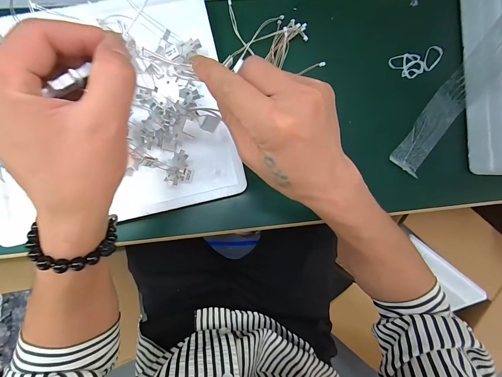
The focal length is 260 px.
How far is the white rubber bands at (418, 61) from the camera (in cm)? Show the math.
Endpoints: (388, 65), (443, 50)
Actual size ≈ 7.5 cm
Apparent size = √((443 − 388)² + (65 − 50)²) = 57 px
Depth = focal length × actual size / apparent size = 260 × 7.5 / 57 = 34.2 cm
